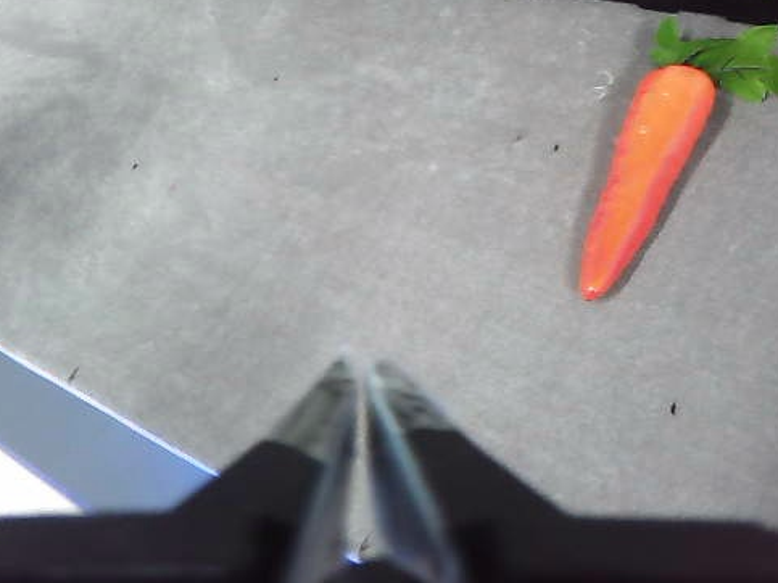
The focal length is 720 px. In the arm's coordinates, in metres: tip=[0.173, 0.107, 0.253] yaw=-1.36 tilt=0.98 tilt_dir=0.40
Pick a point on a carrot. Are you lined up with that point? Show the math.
Carrot: pixel (649, 171)
Going straight down, the gripper lands at: (494, 578)
Offset right in the picture ≈ 0.101 m
Offset up in the picture ≈ 0.187 m
Picture right, in the arm's axes = (cos(yaw), sin(yaw)) = (cos(-1.36), sin(-1.36)) = (0.209, -0.978)
Picture up, in the arm's axes = (-sin(yaw), cos(yaw)) = (0.978, 0.209)
Move = offset right · picture right + offset up · picture up = 0.101 · (0.209, -0.978) + 0.187 · (0.978, 0.209) = (0.204, -0.060) m
New position = tip + move = (0.173, 0.107) + (0.204, -0.060) = (0.377, 0.047) m
Length of the move = √(0.204² + (-0.060)²) = 0.213 m
Lined up (within 0.02 m)? 0.213 ≥ 0.02, so no
